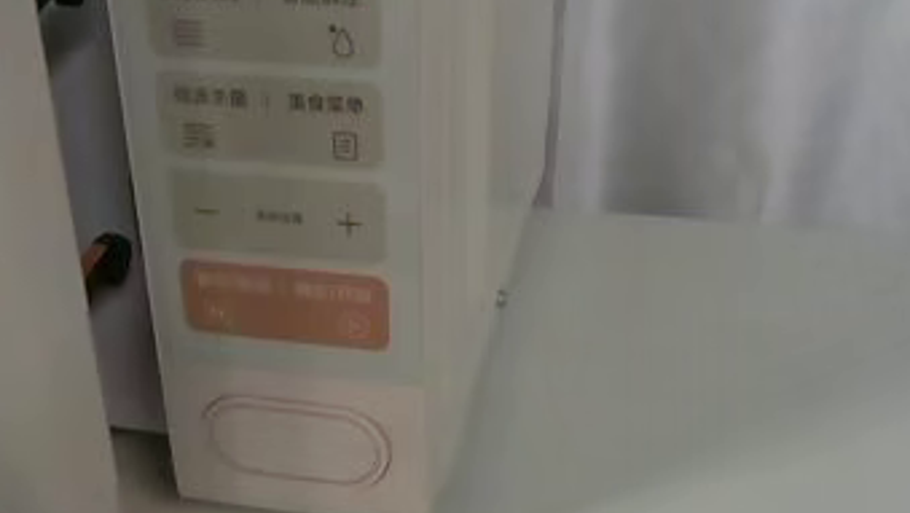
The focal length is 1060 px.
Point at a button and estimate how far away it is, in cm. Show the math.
Pixel: (264, 436)
Edges: (211, 431), (389, 452)
Span in pixels = sqrt((389 - 211)**2 + (452 - 431)**2) = 179 px
Actual span ~ 5.5 cm
Depth = focal length * actual span / span in pixels = 1060 * 5.5 / 179 = 32.6 cm
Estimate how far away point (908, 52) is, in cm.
56.2
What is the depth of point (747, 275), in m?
0.496
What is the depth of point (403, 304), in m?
0.285
